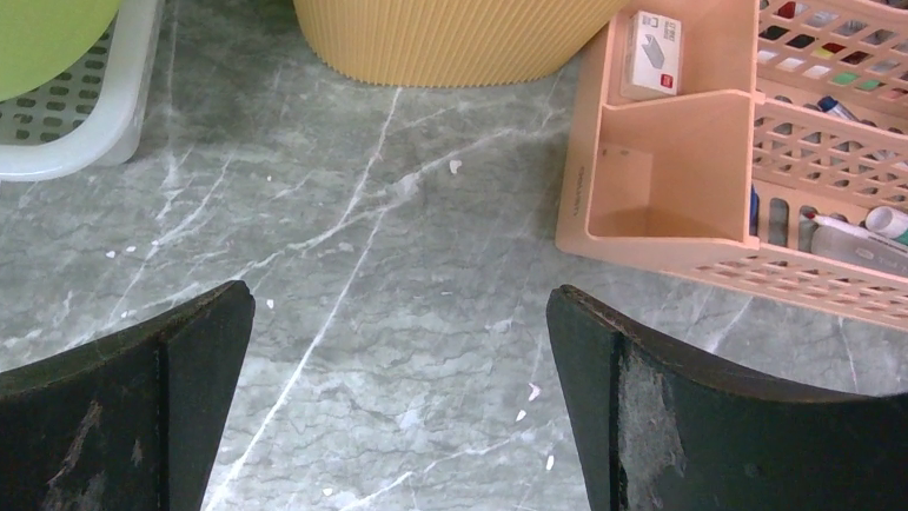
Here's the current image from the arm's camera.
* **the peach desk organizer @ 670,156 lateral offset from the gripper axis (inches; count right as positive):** +6.6
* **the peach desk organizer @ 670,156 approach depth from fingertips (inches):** 6.5
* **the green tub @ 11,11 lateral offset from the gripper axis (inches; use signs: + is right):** -4.5
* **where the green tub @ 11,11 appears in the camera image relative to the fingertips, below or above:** above
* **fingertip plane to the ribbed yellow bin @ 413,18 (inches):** 6.5
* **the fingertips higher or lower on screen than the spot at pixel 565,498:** higher
